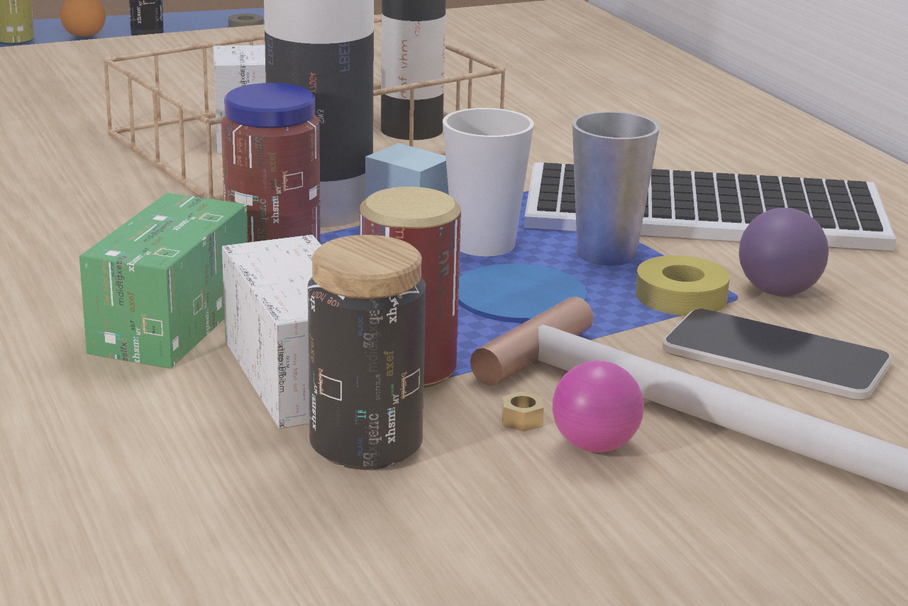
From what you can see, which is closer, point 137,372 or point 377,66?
point 137,372

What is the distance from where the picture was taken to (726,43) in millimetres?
1814

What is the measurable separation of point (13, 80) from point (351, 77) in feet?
1.774

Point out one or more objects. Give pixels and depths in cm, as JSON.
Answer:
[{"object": "phone", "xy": [779, 353], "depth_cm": 113.6}, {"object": "ball", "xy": [598, 406], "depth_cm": 98.8}]

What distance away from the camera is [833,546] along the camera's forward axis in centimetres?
93.0

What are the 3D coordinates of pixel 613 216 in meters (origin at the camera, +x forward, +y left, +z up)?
(1.268, -0.124, 0.067)

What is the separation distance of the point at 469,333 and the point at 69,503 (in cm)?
33.5

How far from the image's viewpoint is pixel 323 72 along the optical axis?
1.293 metres

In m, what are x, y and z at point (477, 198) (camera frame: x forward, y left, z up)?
(1.275, -0.018, 0.081)

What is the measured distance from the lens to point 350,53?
1296 mm

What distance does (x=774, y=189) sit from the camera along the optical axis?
1408mm

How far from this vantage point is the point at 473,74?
1497 mm

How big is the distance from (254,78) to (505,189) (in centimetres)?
32.1

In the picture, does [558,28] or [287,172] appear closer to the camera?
[287,172]

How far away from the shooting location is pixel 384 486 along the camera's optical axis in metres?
0.977

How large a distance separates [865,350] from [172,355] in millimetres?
480

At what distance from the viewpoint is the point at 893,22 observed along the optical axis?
5.076ft

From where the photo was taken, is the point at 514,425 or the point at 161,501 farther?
the point at 514,425
